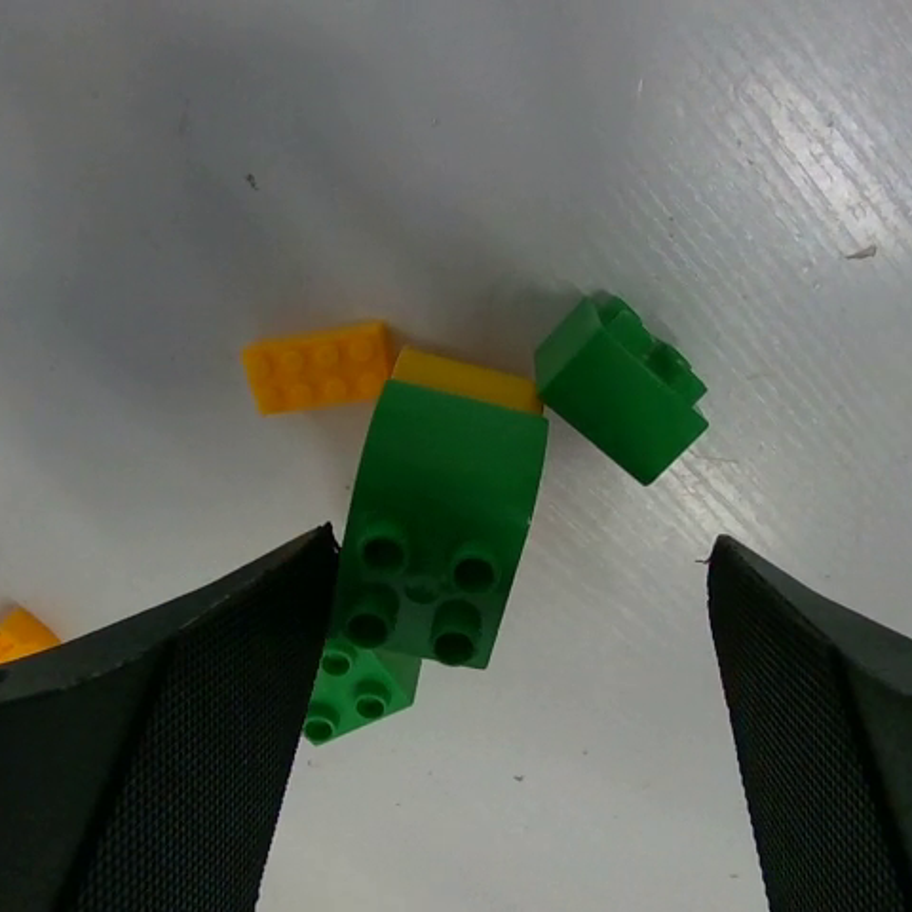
If the green lego at column 620, row 384 and the small green brick at column 363, row 684 were accidentally swapped, on which side of the small green brick at column 363, row 684 would the green lego at column 620, row 384 then be, right or left?
left

If the wrist camera rolled 180 degrees about its lens axis, on which side of the green lego at column 620, row 384 would the small green brick at column 363, row 684 appear, right or left?
right

